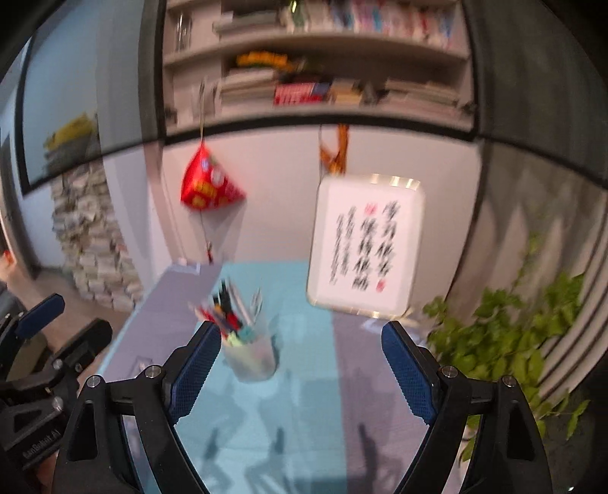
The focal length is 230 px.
> Not the pixel distance, the real one: how far is the spot at pixel (122,168) from the spot at pixel (458,326)?
118.1 centimetres.
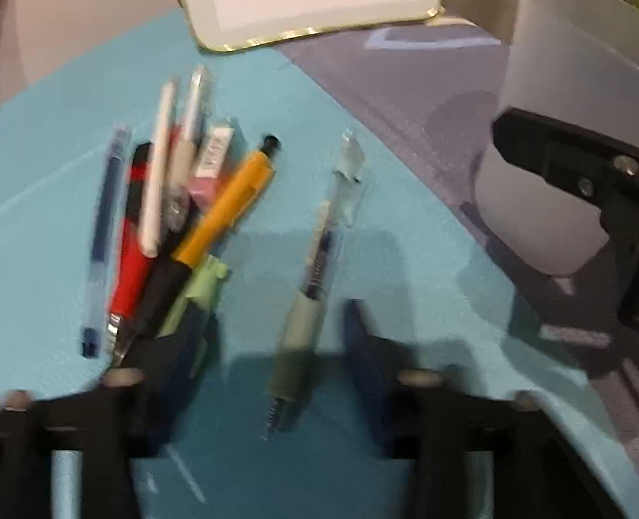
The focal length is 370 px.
> Not the pixel distance, the real one: how far is the spot at pixel (451,328) from the spot at pixel (394,37)?
20.0 centimetres.
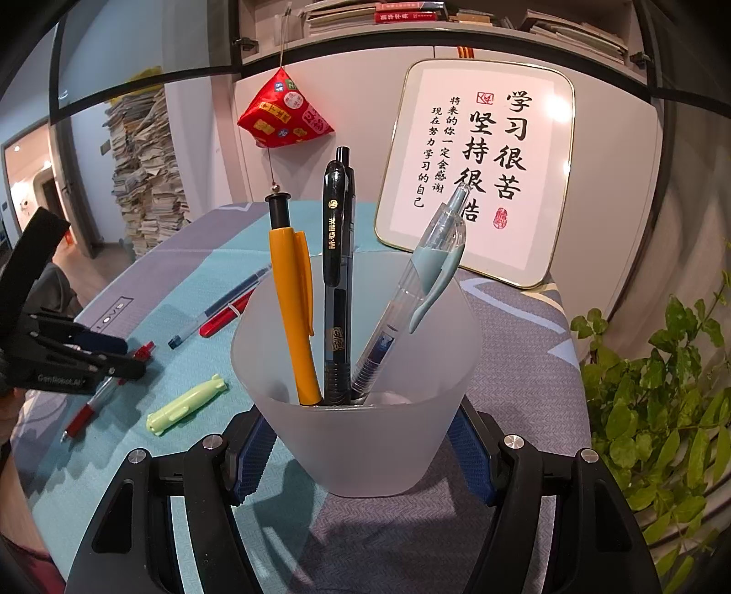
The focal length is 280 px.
> Not the pixel distance, the real one: how far is the spot at pixel (362,525) from the spot at pixel (380,326)?
9.6 centimetres.
